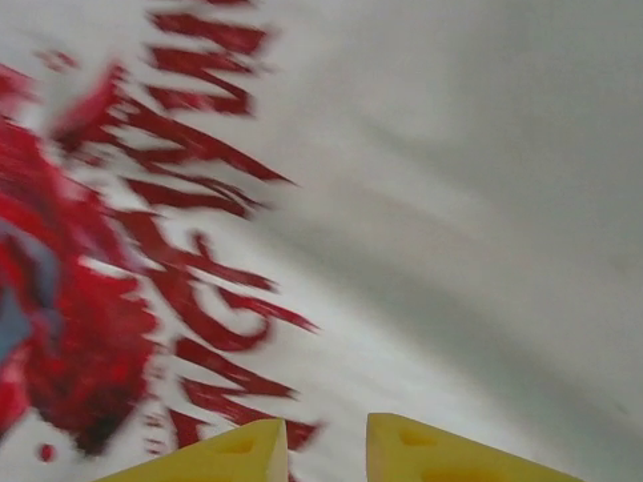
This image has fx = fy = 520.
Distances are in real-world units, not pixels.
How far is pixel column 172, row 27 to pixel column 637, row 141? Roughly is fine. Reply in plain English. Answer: Roughly 17 centimetres in a straight line.
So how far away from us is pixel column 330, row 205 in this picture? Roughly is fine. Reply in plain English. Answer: Roughly 18 centimetres.
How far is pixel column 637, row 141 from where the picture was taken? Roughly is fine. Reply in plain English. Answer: Pixel column 637, row 141 sits about 14 centimetres away.
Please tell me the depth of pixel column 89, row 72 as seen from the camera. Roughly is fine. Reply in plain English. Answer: Roughly 22 centimetres.
